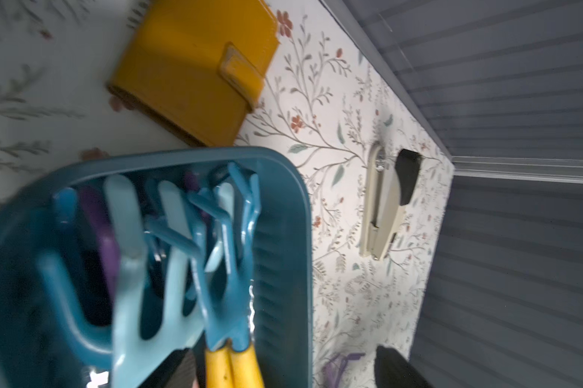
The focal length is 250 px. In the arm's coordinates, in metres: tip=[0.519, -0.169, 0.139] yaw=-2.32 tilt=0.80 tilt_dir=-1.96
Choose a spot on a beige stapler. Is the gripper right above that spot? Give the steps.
Beige stapler: pixel (384, 213)
Spot straight below the gripper: (201, 297)
Gap right in the image ≈ 0.277 m
Gap up in the image ≈ 0.003 m
Image right, in the arm's axes = (cos(yaw), sin(yaw)) = (cos(-2.32), sin(-2.32)) = (-0.681, -0.732)
Image up, in the arm's axes = (-sin(yaw), cos(yaw)) = (0.732, -0.681)
Move = gap right × image right + gap up × image up = 0.277 × (-0.681, -0.732) + 0.003 × (0.732, -0.681) = (-0.186, -0.205) m
Goal = tip + move = (0.519, -0.169) + (-0.186, -0.205) = (0.333, -0.374) m
Length of the move = √((-0.186)² + (-0.205)²) = 0.277 m
Lined up (within 0.02 m)? 0.277 ≥ 0.02, so no
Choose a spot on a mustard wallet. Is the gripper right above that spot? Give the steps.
Mustard wallet: pixel (194, 65)
Spot straight below the gripper: (201, 297)
Gap right in the image ≈ 0.021 m, after correcting for the viewing angle (in raw pixels, the point is left of the landing spot)
Gap up in the image ≈ 0.122 m
Image right, in the arm's axes = (cos(yaw), sin(yaw)) = (cos(-2.32), sin(-2.32)) = (-0.681, -0.732)
Image up, in the arm's axes = (-sin(yaw), cos(yaw)) = (0.732, -0.681)
Move = gap right × image right + gap up × image up = 0.021 × (-0.681, -0.732) + 0.122 × (0.732, -0.681) = (0.075, -0.098) m
Goal = tip + move = (0.519, -0.169) + (0.075, -0.098) = (0.594, -0.267) m
Length of the move = √(0.075² + (-0.098)²) = 0.123 m
Lined up (within 0.02 m)? 0.123 ≥ 0.02, so no
